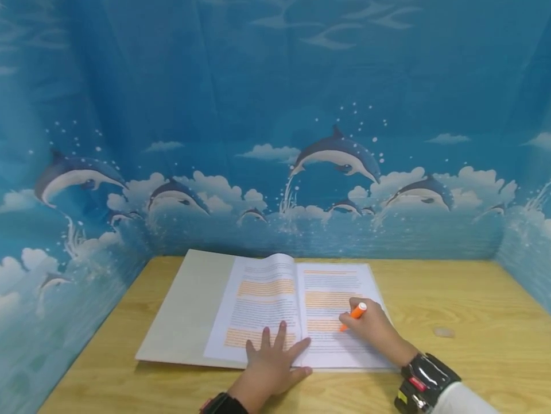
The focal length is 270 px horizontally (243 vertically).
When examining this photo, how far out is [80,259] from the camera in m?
0.572

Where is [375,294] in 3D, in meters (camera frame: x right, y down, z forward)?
(0.243, 0.236, 0.655)

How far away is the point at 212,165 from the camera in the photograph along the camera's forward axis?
614 millimetres

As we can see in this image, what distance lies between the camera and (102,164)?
605mm

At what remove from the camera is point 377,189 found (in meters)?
0.614

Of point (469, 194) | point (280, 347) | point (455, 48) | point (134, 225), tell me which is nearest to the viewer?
point (455, 48)

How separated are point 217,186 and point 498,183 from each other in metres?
0.636

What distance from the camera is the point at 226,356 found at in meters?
0.524

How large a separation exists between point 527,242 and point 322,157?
55.5 centimetres

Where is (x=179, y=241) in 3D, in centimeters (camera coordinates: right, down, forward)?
(-26.8, 10.6, 77.3)

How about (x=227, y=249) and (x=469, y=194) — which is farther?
(x=227, y=249)

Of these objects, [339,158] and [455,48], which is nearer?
[455,48]

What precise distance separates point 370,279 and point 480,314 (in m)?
0.244

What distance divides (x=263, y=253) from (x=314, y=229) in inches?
6.89

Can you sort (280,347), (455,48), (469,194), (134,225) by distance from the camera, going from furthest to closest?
1. (134,225)
2. (469,194)
3. (280,347)
4. (455,48)

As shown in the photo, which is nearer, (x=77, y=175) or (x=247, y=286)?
(x=77, y=175)

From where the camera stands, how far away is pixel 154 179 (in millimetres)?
637

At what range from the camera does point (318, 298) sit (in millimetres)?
652

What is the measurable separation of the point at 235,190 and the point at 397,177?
14.52 inches

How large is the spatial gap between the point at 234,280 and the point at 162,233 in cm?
25.5

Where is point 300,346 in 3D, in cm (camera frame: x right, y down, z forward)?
(5.1, 30.6, 53.8)

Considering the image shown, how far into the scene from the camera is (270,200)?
0.655m

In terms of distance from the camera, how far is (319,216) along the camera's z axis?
2.227 feet
